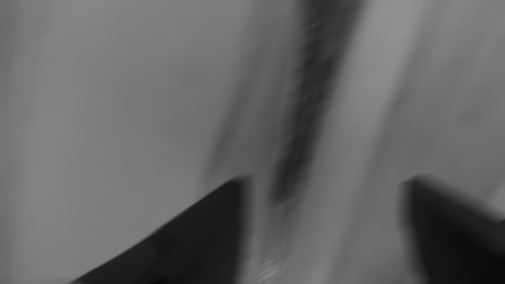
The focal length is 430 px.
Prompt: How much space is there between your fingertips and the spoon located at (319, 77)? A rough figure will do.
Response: 0.03 metres

